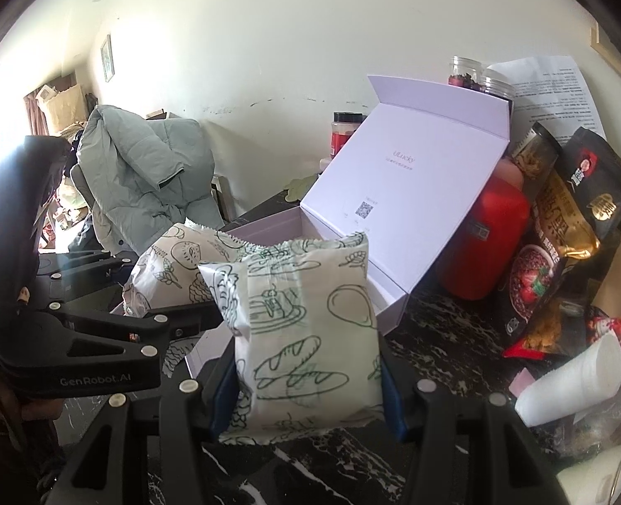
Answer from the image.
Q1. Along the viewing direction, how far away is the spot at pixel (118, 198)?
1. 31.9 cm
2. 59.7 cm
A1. 2

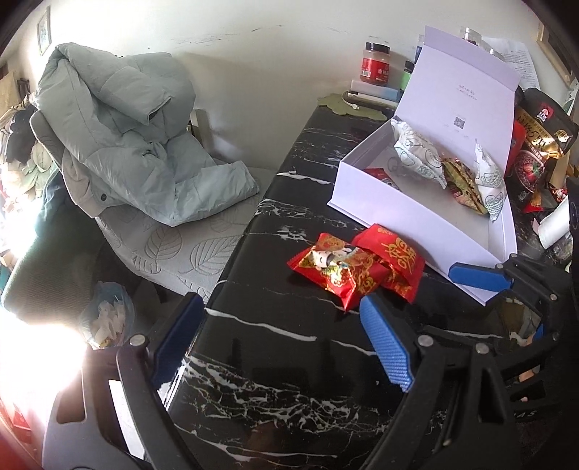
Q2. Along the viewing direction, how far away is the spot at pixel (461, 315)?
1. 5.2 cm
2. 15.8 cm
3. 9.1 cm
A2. 2

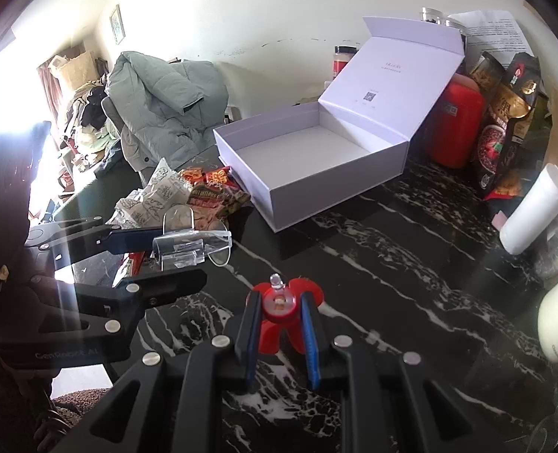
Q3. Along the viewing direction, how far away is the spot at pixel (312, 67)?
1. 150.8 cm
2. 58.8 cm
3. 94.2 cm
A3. 2

